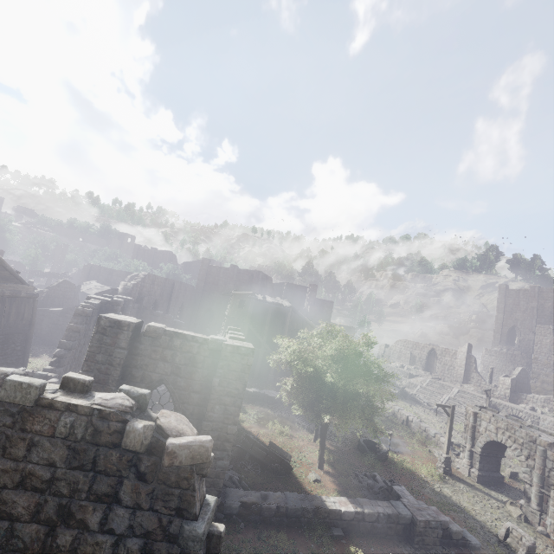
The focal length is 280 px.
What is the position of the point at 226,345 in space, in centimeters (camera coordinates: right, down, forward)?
(-201, 273, 1101)

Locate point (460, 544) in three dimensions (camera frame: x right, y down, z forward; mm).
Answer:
(8441, 12294, 12711)

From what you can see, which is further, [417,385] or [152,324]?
[417,385]

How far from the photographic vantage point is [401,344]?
5009cm

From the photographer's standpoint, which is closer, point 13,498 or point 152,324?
point 13,498

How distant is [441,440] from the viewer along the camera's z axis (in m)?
23.6

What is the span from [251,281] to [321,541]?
123ft

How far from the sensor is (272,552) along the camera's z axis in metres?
9.82

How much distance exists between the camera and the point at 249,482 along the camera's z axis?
13383 mm

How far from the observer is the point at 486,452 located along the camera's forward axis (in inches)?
799

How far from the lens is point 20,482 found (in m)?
4.25

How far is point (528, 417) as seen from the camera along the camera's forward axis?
30609 mm

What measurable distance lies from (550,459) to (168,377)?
73.2ft

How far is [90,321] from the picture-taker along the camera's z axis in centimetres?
1838

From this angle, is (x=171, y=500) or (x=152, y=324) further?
(x=152, y=324)

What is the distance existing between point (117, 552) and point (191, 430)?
1.96m

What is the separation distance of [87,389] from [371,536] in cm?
1369

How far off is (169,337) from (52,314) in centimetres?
2391

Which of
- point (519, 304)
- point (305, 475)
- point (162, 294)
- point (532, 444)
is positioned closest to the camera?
point (305, 475)

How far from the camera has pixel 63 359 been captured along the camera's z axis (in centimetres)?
1619

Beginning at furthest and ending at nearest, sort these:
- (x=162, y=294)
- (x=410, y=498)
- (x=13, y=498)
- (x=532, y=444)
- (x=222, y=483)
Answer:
(x=162, y=294) > (x=532, y=444) > (x=410, y=498) > (x=222, y=483) > (x=13, y=498)

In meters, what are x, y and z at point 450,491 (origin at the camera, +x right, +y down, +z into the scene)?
(11.25, 13.89, 17.95)

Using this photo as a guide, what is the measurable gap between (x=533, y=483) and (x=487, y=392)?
15.1 m
